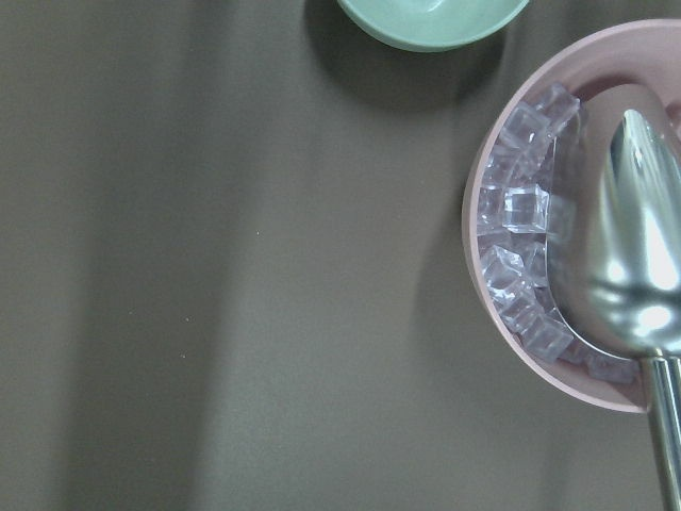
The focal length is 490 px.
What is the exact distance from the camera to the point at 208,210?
32.9 centimetres

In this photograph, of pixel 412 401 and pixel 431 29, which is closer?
pixel 431 29

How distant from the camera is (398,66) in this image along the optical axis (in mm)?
331

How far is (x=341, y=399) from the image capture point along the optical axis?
34.2 centimetres

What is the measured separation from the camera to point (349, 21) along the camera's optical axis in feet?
1.074

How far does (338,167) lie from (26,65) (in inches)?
8.35

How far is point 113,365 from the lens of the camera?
1.084 ft

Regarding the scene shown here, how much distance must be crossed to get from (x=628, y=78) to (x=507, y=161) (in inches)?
3.45

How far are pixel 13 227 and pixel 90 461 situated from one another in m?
0.165

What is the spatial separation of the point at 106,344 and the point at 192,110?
16.6 cm

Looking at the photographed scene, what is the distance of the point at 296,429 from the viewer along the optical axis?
0.341m

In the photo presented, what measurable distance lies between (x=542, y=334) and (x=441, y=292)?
0.268ft

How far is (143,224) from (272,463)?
0.610ft

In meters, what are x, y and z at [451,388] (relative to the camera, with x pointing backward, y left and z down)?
(-0.346, -0.077, 0.094)

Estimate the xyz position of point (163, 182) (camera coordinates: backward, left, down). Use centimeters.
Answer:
(-32.6, 11.8, -4.7)

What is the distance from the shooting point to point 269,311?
0.335 metres

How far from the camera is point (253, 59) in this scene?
1.066 feet

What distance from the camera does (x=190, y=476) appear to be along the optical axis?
0.338 meters

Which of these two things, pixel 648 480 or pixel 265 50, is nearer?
pixel 265 50

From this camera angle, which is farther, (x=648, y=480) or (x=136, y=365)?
(x=648, y=480)

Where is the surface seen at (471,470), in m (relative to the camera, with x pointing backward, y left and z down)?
(-0.351, -0.093, 0.154)
